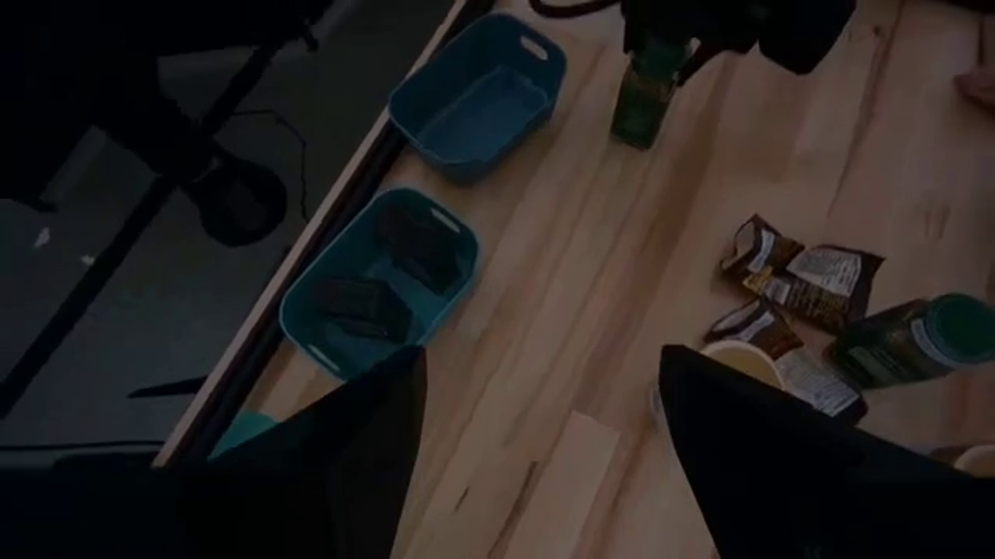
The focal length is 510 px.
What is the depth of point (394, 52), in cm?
158.9
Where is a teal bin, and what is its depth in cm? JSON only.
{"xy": [353, 256], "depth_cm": 42.7}
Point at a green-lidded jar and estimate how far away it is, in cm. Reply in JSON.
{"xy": [927, 339], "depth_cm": 30.9}
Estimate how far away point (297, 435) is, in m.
0.065
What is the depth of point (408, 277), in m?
0.448
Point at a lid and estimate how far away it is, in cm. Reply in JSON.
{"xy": [958, 315], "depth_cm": 30.7}
